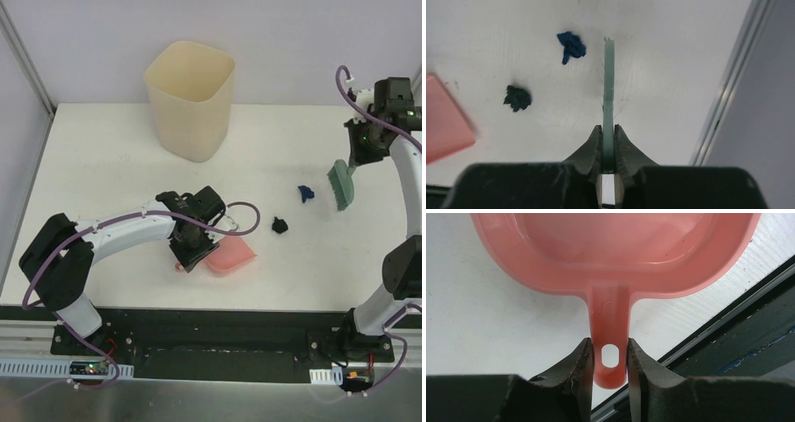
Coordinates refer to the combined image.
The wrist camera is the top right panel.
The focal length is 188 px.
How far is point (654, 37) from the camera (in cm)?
33.2
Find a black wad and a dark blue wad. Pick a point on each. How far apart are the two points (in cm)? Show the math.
Black wad: pixel (517, 97), depth ~ 33.8 cm
Dark blue wad: pixel (571, 46), depth ~ 32.1 cm
Gap in the image plane ~ 13.4 cm
Depth gap = 33.8 - 32.1 = 1.7 cm
Straight-line distance = sqrt(gap in the image plane**2 + depth gap**2) = sqrt(13.4**2 + 1.7**2) = 13.5 cm
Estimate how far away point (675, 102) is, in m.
0.374
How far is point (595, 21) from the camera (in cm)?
31.8
